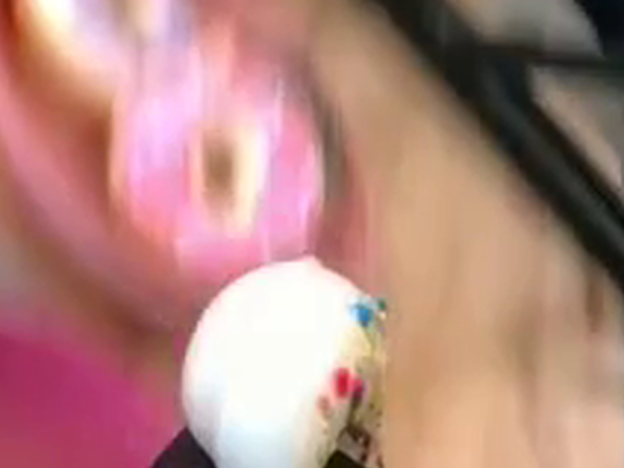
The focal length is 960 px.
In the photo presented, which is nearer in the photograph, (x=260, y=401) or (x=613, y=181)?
(x=260, y=401)

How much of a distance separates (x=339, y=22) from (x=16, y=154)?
33.6 centimetres

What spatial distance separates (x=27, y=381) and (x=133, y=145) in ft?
0.32

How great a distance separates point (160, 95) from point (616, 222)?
45.0 cm

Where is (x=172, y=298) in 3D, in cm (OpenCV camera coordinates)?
(-4.9, 2.3, 32.9)

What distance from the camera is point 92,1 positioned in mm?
353

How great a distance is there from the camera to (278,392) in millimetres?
95

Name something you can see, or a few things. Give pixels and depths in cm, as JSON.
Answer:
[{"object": "small white donut", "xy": [289, 398], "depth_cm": 9.5}]

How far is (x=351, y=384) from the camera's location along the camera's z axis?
10.1 centimetres

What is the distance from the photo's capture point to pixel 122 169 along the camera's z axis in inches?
12.95

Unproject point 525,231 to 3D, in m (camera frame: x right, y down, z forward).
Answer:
(0.135, -0.001, 0.643)

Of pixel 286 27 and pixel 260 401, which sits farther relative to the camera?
pixel 286 27

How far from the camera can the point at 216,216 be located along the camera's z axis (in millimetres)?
345

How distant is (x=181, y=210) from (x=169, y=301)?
33mm

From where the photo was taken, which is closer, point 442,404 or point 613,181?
point 442,404

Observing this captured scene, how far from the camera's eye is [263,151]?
1.172ft

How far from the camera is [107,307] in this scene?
335mm

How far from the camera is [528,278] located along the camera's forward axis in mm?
609
